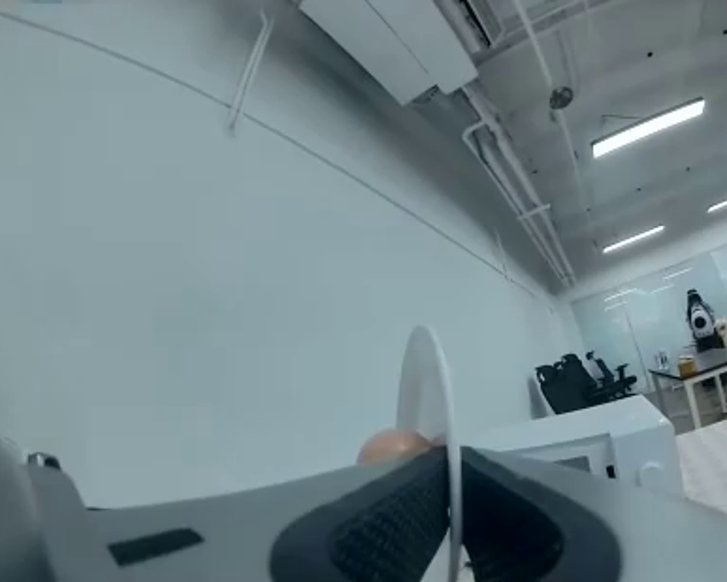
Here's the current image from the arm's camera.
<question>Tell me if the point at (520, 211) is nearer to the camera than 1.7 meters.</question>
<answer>no</answer>
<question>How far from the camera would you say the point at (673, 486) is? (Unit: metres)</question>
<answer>0.18 meters</answer>
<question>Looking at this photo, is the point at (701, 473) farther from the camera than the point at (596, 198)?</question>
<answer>no</answer>
